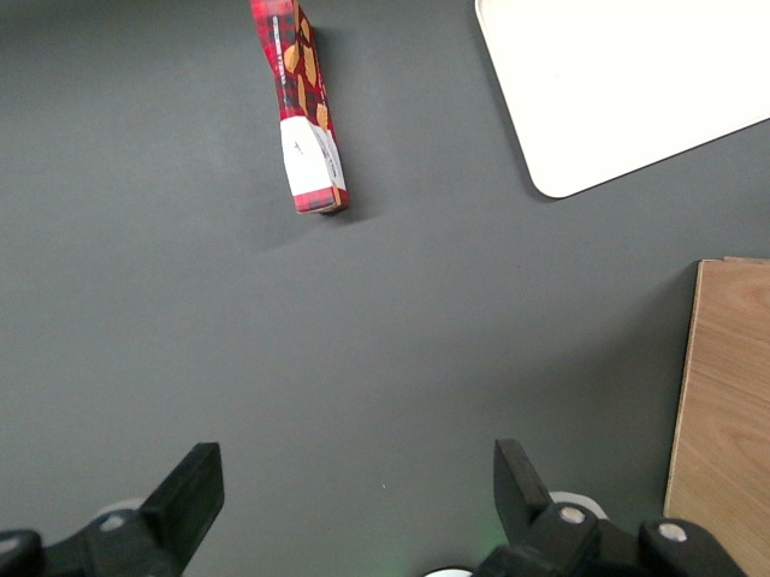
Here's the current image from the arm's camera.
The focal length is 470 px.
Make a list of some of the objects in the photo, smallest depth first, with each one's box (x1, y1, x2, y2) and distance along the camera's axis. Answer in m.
red plaid cookie package: [250, 0, 349, 213]; 0.469 m
white board: [475, 0, 770, 198]; 0.545 m

